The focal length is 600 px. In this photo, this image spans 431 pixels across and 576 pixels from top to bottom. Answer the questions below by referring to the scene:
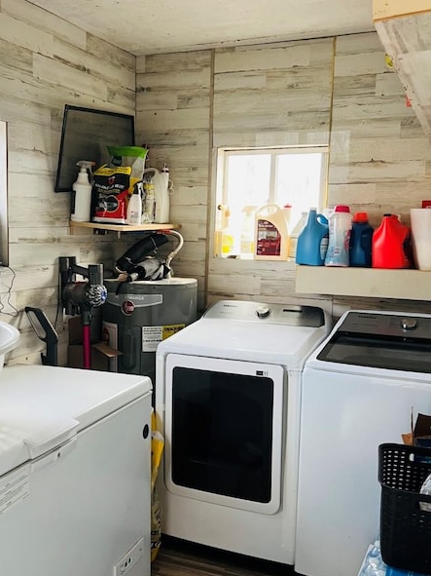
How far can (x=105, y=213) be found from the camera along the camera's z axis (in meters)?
2.85

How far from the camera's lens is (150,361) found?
9.77 feet

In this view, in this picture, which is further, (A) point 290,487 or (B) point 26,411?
(A) point 290,487

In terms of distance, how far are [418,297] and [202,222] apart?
4.01ft

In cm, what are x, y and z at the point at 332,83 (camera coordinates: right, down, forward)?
(58, -101, 303)

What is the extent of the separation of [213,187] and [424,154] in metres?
1.07

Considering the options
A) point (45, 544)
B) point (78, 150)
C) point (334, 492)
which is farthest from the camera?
point (78, 150)

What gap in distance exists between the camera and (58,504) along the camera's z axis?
1.72 m

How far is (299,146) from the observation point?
10.3ft

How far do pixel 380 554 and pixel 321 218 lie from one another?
1.69 metres

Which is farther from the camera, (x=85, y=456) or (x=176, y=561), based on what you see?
(x=176, y=561)

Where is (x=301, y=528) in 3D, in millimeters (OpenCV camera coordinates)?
(337, 950, 2368)

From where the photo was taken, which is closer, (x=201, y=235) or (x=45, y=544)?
(x=45, y=544)

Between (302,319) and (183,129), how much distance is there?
123 centimetres

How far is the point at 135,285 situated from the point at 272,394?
96 centimetres

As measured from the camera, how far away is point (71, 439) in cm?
176

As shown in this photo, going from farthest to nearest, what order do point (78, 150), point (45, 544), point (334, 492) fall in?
point (78, 150)
point (334, 492)
point (45, 544)

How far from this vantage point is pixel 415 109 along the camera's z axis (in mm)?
1946

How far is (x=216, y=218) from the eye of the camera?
10.9 ft

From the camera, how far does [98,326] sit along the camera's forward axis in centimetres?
320

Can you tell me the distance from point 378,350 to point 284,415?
1.54ft

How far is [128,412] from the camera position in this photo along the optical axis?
2.12m

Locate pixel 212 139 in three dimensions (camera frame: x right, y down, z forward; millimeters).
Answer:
(-18, -801, 3273)
